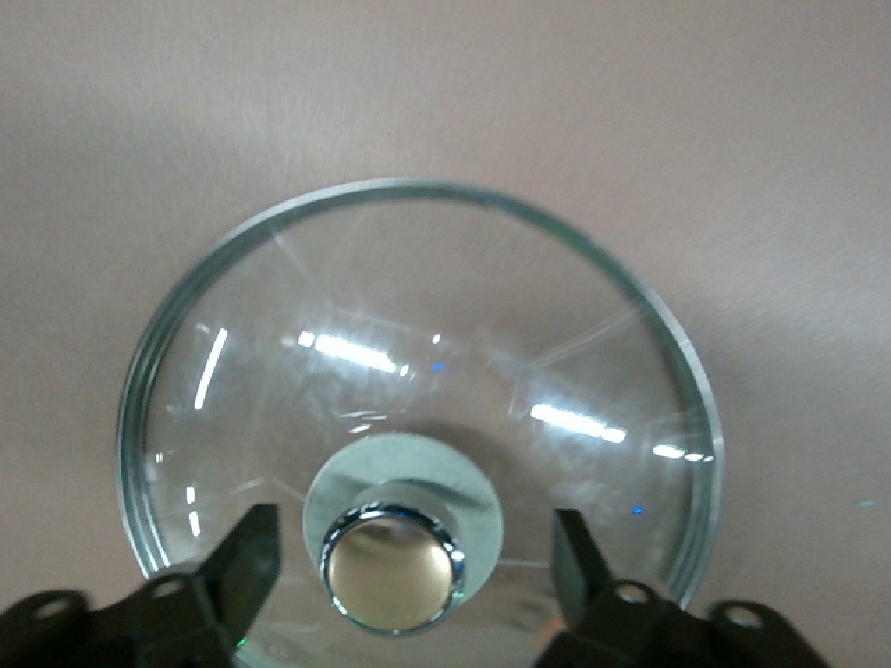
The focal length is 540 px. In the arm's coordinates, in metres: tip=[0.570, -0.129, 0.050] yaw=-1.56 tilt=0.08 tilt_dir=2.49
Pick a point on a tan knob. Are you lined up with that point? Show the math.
Tan knob: pixel (394, 564)
Going straight down, the gripper lands at: (416, 543)
Gap right in the picture ≈ -0.005 m
Gap up in the picture ≈ -0.002 m
Picture right, in the arm's axes = (cos(yaw), sin(yaw)) = (cos(-1.56), sin(-1.56)) = (0.011, -1.000)
Picture up, in the arm's axes = (-sin(yaw), cos(yaw)) = (1.000, 0.011)
Move = gap right × picture right + gap up × picture up = -0.005 × (0.011, -1.000) + (-0.002) × (1.000, 0.011) = (-0.002, 0.005) m
Goal = tip + move = (0.570, -0.129) + (-0.002, 0.005) = (0.568, -0.124) m
Length of the move = √((-0.002)² + 0.005²) = 0.005 m
Lined up (within 0.02 m)? 0.005 < 0.02, so yes
